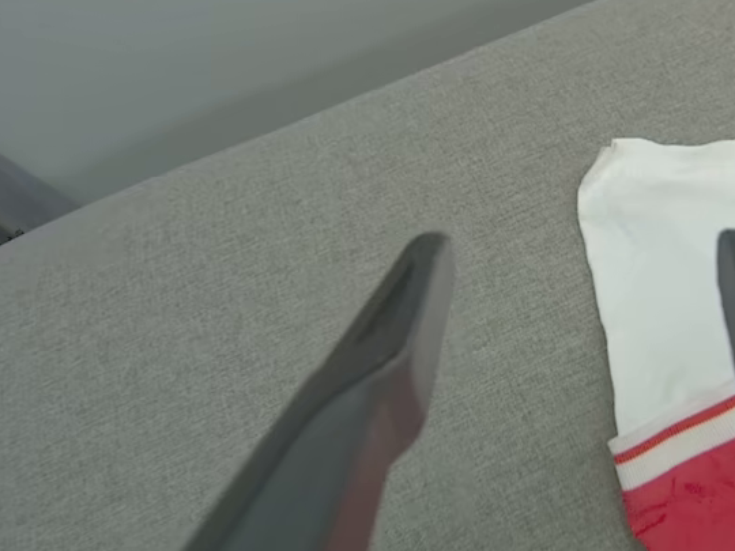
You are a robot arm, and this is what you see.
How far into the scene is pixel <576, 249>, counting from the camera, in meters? about 0.256 meters
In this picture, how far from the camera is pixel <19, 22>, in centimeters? about 49.1 centimeters
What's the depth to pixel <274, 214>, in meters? about 0.313 meters
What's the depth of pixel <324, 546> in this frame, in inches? about 2.7 inches
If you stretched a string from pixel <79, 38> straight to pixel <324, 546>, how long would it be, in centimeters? about 52.0 centimeters
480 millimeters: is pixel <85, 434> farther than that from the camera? no
